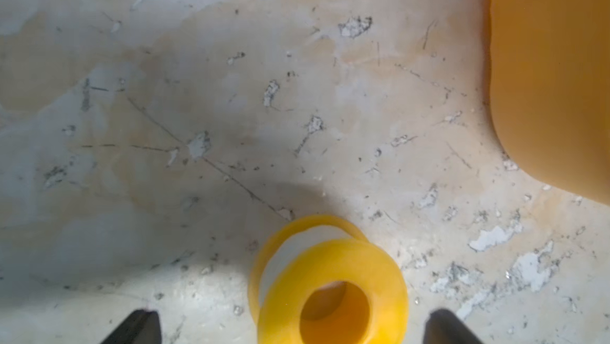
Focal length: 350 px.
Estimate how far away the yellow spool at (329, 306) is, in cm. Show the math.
Real size ~ 5.4 cm
Opposite edges: (255, 322), (406, 290)
Apparent size = sqrt((406 - 255)**2 + (322 - 290)**2) = 154 px
Depth = focal length * real size / apparent size = 350 * 5.4 / 154 = 12.3 cm
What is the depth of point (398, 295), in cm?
12.7
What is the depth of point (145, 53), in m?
0.128
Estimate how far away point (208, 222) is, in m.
0.136
